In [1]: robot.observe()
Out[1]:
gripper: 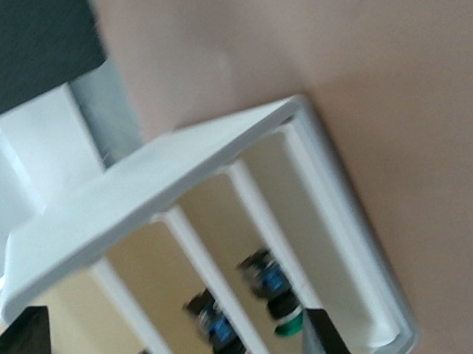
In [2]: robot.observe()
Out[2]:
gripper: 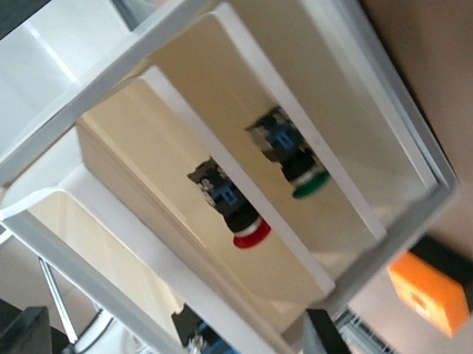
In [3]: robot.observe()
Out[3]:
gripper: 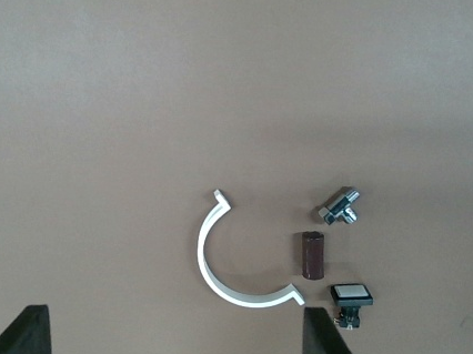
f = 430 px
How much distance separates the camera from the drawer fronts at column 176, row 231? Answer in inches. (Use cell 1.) around 13.0 inches
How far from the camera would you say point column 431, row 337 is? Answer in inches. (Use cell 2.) around 33.7 inches
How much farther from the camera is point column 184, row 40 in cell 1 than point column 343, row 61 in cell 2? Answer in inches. 5.9 inches
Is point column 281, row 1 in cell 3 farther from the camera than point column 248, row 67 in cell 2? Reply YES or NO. YES
